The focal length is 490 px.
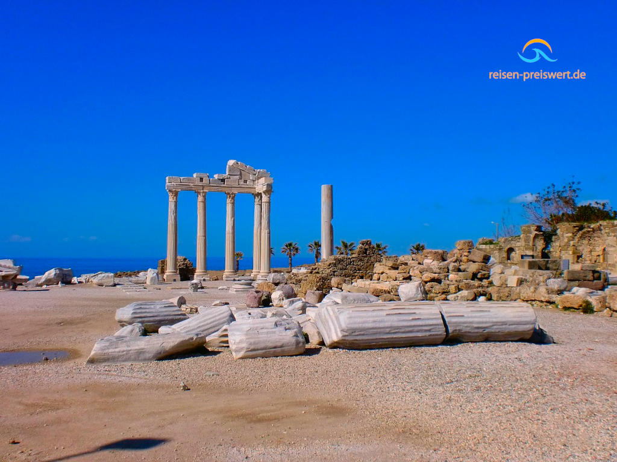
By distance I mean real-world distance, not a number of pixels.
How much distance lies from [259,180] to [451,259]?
18068mm

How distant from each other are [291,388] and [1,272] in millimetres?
21611

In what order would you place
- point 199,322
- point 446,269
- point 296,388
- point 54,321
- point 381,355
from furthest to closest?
1. point 446,269
2. point 54,321
3. point 199,322
4. point 381,355
5. point 296,388

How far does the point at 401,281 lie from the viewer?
51.3ft

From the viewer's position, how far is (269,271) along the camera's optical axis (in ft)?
103

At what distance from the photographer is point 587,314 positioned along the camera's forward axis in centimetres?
1240

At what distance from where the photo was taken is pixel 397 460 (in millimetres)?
4055

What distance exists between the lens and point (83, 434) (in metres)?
4.61

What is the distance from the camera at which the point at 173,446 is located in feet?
14.1

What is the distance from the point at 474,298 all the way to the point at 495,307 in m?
5.47

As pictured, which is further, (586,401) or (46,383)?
(46,383)

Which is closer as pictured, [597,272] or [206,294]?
[597,272]

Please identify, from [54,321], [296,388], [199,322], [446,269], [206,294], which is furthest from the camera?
[206,294]

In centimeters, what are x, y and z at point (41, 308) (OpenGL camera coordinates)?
(-760, -222, -1391)

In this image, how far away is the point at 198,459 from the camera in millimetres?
4062

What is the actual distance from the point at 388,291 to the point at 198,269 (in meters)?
19.6

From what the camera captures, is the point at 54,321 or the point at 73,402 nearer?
the point at 73,402

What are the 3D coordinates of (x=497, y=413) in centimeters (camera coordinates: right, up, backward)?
(195, -188, -503)

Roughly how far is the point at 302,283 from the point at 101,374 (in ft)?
36.3

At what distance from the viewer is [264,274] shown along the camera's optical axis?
3050cm

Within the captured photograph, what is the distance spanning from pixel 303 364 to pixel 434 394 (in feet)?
7.10

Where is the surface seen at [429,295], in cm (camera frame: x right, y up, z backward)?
(354, -188, -1432)

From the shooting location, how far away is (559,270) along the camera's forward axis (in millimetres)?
17406
